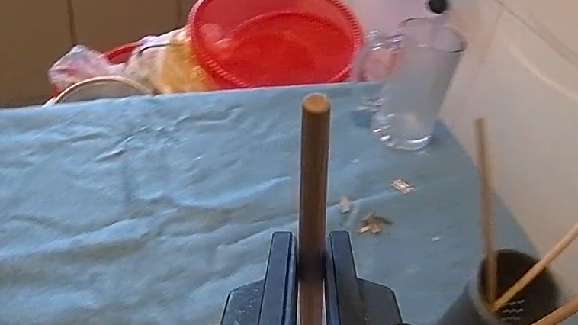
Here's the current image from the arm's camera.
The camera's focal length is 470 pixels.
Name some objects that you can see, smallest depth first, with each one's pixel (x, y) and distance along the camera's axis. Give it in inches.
clear glass pitcher: [415, 65], 20.5 in
clear plastic bag: [81, 63], 33.9 in
clear plastic bag: [168, 63], 34.2 in

